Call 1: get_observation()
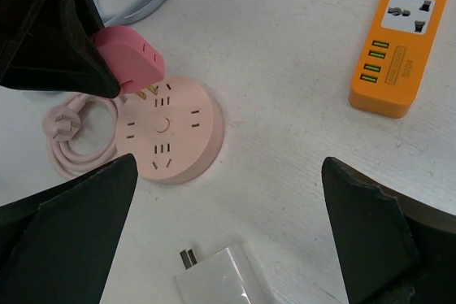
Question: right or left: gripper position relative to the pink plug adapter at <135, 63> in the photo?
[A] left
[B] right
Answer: [B] right

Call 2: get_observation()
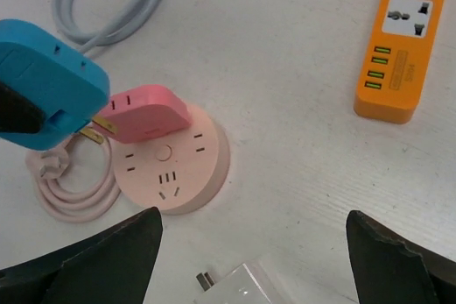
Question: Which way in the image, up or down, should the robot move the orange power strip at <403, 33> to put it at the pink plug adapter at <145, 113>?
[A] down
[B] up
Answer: [A] down

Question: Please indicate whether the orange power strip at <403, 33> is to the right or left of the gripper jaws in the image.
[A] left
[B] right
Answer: [B] right

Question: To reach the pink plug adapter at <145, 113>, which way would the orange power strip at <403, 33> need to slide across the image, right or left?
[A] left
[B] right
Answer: [A] left

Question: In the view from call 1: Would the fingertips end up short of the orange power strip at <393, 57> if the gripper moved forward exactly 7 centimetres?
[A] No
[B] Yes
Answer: [B] Yes

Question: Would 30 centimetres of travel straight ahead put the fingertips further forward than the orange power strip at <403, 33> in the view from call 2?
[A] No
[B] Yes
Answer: [B] Yes

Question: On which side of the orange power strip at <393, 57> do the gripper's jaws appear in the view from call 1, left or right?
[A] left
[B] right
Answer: [A] left

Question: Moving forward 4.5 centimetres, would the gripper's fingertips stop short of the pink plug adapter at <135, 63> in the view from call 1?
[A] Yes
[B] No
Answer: [A] Yes

